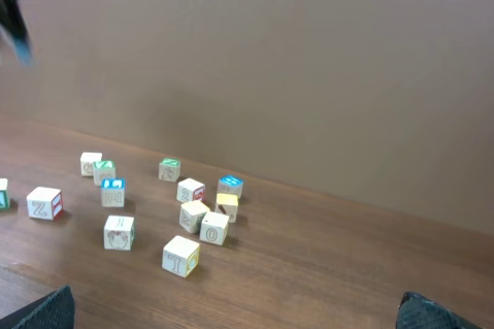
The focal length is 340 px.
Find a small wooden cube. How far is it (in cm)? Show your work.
Location: (119, 227)
Edge pixels: (119, 216), (119, 249)
Apparent span = 249 - 216 = 33 px
True span ≈ 3.8 cm
Distance from the camera = focal length · true span / apparent span = 340 · 3.8 / 33 = 39.2 cm
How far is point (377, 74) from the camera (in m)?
0.523
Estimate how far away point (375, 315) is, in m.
0.356
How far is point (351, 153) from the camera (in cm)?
58.1
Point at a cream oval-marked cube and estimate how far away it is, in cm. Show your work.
Location: (180, 258)
Edge pixels: (163, 250), (197, 262)
Apparent span = √((197 - 163)² + (262 - 250)²) = 36 px
True span ≈ 4.0 cm
Distance from the camera = focal length · true span / apparent span = 340 · 4.0 / 36 = 37.8 cm
